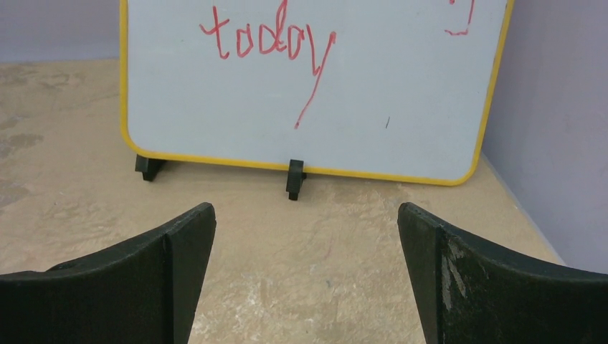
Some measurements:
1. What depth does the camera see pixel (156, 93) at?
273 mm.
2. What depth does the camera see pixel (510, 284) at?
67 mm.
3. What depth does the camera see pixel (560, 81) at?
286 mm.
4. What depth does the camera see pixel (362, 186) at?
322 mm.
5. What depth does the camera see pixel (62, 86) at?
423 mm.
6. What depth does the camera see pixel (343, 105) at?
294 mm.
